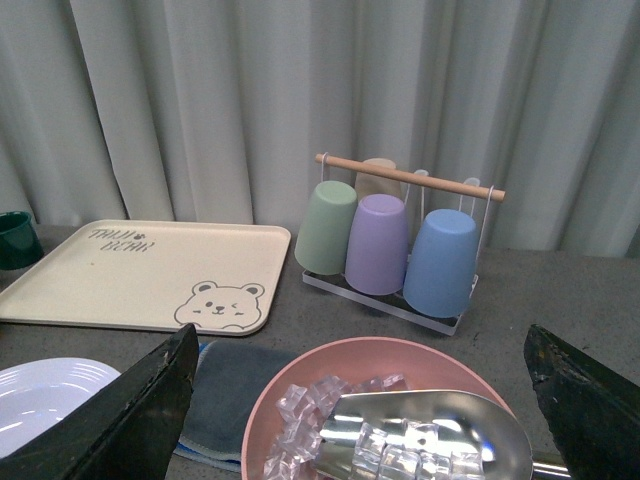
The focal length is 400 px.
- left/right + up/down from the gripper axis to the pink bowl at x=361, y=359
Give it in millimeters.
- right 29 mm, down 203 mm
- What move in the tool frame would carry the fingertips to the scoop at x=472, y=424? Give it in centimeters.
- right 10.0 cm, down 18.3 cm, forward 10.5 cm
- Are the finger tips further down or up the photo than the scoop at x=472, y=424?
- up
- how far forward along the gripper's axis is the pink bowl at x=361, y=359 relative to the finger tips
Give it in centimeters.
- 18.6 cm
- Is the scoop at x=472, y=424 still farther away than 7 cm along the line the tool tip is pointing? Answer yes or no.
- yes
